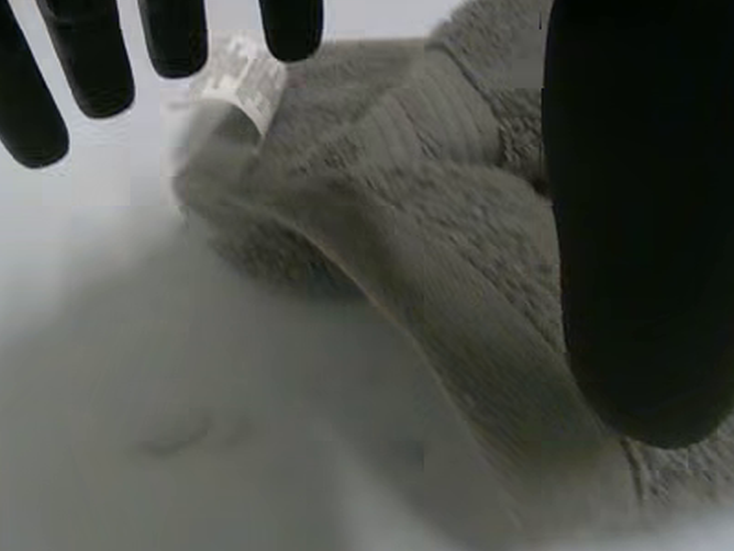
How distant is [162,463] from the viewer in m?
0.161

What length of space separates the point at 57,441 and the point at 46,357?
33 millimetres

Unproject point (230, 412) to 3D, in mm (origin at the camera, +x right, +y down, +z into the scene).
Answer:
(-33, 33, 172)

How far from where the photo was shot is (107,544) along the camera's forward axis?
0.146m

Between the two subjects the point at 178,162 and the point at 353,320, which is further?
the point at 178,162

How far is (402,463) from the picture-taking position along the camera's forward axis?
156 millimetres

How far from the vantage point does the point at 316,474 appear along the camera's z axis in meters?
0.156

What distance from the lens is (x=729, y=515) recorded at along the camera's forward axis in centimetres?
14.1

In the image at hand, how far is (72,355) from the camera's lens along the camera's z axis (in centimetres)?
19.3

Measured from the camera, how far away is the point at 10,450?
168mm

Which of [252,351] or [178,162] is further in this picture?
[178,162]

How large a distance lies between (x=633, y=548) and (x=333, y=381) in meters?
0.075

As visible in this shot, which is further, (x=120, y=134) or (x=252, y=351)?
(x=120, y=134)

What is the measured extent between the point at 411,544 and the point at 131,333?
0.101 meters

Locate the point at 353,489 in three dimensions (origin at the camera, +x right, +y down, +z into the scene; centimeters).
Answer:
(-0.3, 4.6, 15.2)

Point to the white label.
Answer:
(237, 78)

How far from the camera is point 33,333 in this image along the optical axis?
0.203m

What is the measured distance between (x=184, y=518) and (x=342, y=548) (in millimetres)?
35
